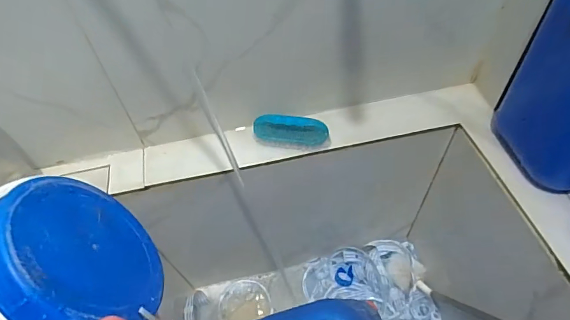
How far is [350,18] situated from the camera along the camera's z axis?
550 mm

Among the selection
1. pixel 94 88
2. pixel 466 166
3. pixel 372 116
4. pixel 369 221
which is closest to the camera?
pixel 94 88

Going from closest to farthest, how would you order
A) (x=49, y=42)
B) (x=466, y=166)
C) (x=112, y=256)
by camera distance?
1. (x=112, y=256)
2. (x=49, y=42)
3. (x=466, y=166)

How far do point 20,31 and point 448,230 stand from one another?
86.6 cm

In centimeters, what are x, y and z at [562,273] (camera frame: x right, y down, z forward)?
(35.4, 14.6, 49.8)

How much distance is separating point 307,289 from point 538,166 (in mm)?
537

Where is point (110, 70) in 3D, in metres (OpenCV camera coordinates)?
(-0.246, -0.125, 0.536)

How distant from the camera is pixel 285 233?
948 mm

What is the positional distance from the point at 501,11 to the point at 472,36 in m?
0.052

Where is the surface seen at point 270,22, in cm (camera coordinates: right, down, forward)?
(-2.0, -19.4, 54.4)

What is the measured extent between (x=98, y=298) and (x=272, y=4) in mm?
434

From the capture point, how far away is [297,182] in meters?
0.938

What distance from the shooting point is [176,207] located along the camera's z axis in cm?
86.4

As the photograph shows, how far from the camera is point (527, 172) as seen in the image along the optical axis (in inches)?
22.10

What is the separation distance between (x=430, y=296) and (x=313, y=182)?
354 mm

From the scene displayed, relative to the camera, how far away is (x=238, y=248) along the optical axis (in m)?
0.932

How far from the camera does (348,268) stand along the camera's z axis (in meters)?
0.895

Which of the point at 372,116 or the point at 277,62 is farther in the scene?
the point at 372,116

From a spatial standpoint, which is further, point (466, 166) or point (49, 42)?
point (466, 166)

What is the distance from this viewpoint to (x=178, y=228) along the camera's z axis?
87.7 cm

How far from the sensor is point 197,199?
889 millimetres

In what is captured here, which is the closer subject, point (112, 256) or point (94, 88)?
point (112, 256)

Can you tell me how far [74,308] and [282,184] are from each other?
0.738m
